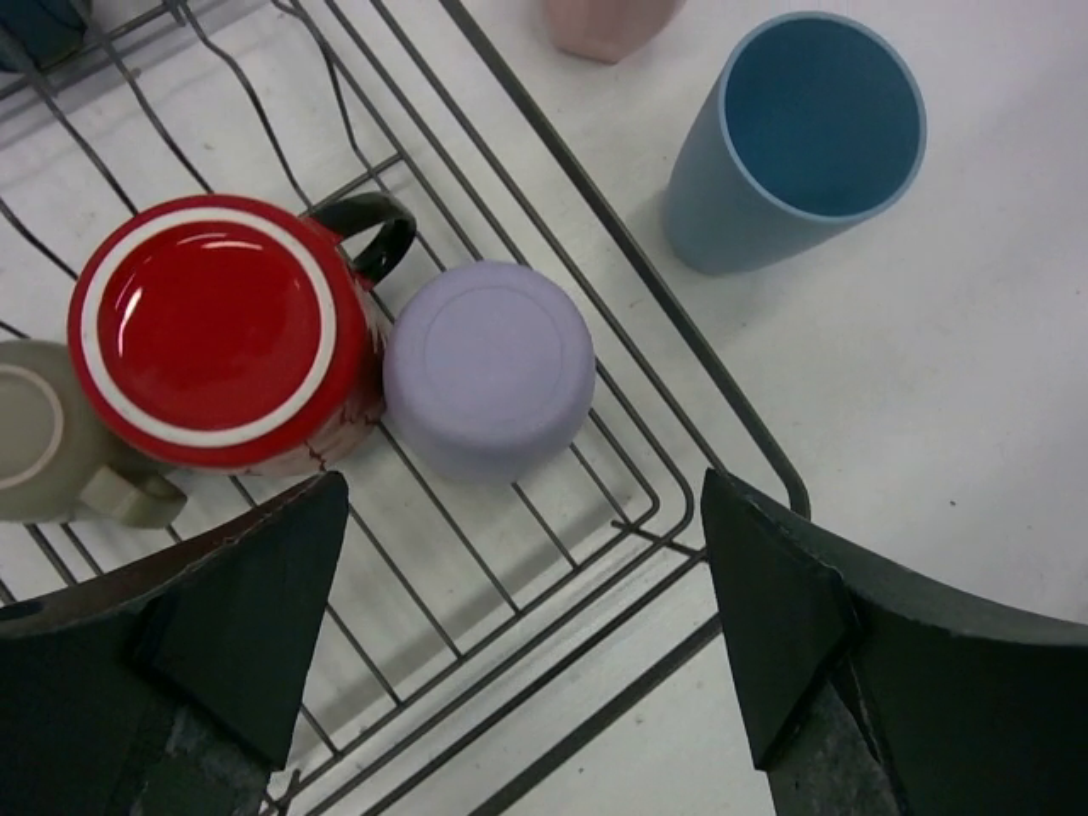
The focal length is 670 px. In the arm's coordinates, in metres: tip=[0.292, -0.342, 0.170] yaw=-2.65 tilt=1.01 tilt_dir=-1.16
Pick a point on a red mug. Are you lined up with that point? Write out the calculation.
Red mug: pixel (228, 340)
Spot straight below the gripper: (489, 524)
Gap right in the picture ≈ -0.080 m
Gap up in the picture ≈ 0.052 m
Picture right, in the arm's axes = (cos(yaw), sin(yaw)) = (cos(-2.65), sin(-2.65)) = (-0.882, -0.472)
Picture up, in the arm's axes = (-sin(yaw), cos(yaw)) = (0.472, -0.882)
Move = gap right × picture right + gap up × picture up = -0.080 × (-0.882, -0.472) + 0.052 × (0.472, -0.882) = (0.095, -0.008) m
New position = tip + move = (0.292, -0.342) + (0.095, -0.008) = (0.387, -0.350) m
Length of the move = √(0.095² + (-0.008)²) = 0.095 m
Lined up (within 0.02 m)? 0.095 ≥ 0.02, so no
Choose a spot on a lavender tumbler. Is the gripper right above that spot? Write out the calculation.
Lavender tumbler: pixel (488, 357)
Spot straight below the gripper: (489, 524)
Gap right in the picture ≈ -0.006 m
Gap up in the picture ≈ 0.043 m
Picture right, in the arm's axes = (cos(yaw), sin(yaw)) = (cos(-2.65), sin(-2.65)) = (-0.882, -0.472)
Picture up, in the arm's axes = (-sin(yaw), cos(yaw)) = (0.472, -0.882)
Move = gap right × picture right + gap up × picture up = -0.006 × (-0.882, -0.472) + 0.043 × (0.472, -0.882) = (0.026, -0.035) m
New position = tip + move = (0.292, -0.342) + (0.026, -0.035) = (0.318, -0.377) m
Length of the move = √(0.026² + (-0.035)²) = 0.044 m
Lined up (within 0.02 m)? 0.044 ≥ 0.02, so no
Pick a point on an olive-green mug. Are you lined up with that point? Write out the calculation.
Olive-green mug: pixel (65, 468)
Spot straight below the gripper: (489, 524)
Gap right in the picture ≈ -0.139 m
Gap up in the picture ≈ 0.018 m
Picture right, in the arm's axes = (cos(yaw), sin(yaw)) = (cos(-2.65), sin(-2.65)) = (-0.882, -0.472)
Picture up, in the arm's axes = (-sin(yaw), cos(yaw)) = (0.472, -0.882)
Move = gap right × picture right + gap up × picture up = -0.139 × (-0.882, -0.472) + 0.018 × (0.472, -0.882) = (0.131, 0.050) m
New position = tip + move = (0.292, -0.342) + (0.131, 0.050) = (0.423, -0.292) m
Length of the move = √(0.131² + 0.050²) = 0.140 m
Lined up (within 0.02 m)? 0.140 ≥ 0.02, so no
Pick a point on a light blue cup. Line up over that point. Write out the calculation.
Light blue cup: pixel (806, 140)
Spot straight below the gripper: (489, 524)
Gap right in the picture ≈ 0.128 m
Gap up in the picture ≈ 0.159 m
Picture right, in the arm's axes = (cos(yaw), sin(yaw)) = (cos(-2.65), sin(-2.65)) = (-0.882, -0.472)
Picture up, in the arm's axes = (-sin(yaw), cos(yaw)) = (0.472, -0.882)
Move = gap right × picture right + gap up × picture up = 0.128 × (-0.882, -0.472) + 0.159 × (0.472, -0.882) = (-0.038, -0.201) m
New position = tip + move = (0.292, -0.342) + (-0.038, -0.201) = (0.254, -0.543) m
Length of the move = √((-0.038)² + (-0.201)²) = 0.205 m
Already lined up (within 0.02 m)? 0.205 ≥ 0.02, so no
